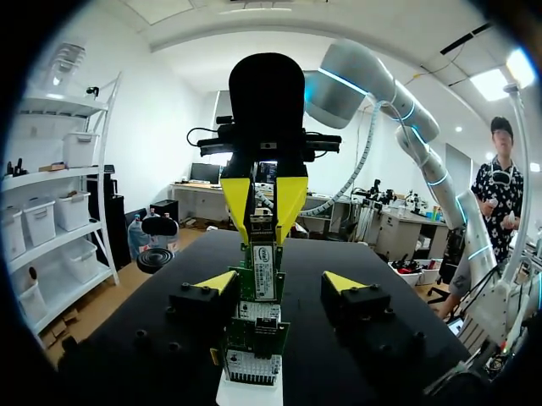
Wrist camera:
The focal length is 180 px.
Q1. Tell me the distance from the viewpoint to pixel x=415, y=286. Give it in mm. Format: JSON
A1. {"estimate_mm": 1468}

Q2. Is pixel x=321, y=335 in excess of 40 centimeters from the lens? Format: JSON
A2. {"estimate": false}

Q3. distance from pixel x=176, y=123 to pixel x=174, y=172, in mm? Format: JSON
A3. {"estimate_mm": 824}

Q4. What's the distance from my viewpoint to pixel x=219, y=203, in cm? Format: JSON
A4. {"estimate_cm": 317.0}

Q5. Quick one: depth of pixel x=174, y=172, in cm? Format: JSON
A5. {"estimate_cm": 255.6}

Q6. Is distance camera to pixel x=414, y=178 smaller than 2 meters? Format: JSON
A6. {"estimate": false}

